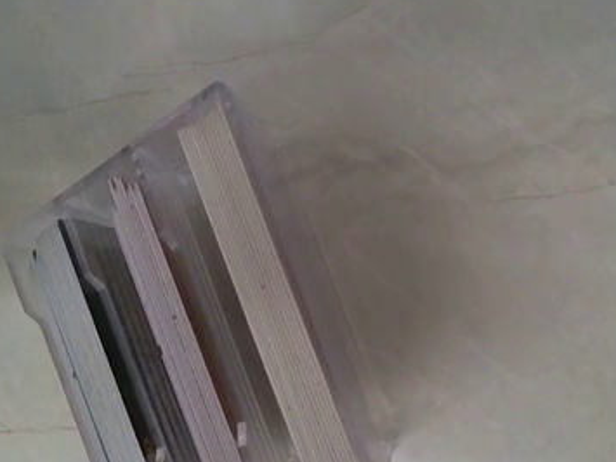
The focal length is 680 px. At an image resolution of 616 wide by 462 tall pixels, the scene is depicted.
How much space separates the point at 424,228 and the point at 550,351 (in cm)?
5.0

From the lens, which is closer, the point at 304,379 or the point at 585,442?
the point at 304,379

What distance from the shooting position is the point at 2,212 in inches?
10.73

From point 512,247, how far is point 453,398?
4.8cm

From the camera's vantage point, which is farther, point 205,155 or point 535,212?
point 535,212

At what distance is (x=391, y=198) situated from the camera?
205 mm

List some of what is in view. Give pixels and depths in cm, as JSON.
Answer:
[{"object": "box", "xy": [335, 334], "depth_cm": 21.1}]

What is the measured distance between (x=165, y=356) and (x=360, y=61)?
0.344ft

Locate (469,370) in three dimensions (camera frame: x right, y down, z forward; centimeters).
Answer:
(4.8, 4.1, 19.7)

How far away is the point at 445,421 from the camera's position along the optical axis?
200 millimetres

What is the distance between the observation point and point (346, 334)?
8.36 inches

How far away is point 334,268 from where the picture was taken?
21.4cm

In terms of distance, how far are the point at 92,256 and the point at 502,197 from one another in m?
0.111

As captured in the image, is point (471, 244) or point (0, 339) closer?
point (471, 244)

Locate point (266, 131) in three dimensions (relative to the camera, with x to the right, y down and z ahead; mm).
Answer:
(-13, -31, 222)

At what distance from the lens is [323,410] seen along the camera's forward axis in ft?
0.451

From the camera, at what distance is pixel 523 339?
0.623 ft

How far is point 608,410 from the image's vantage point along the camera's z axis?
7.11 inches
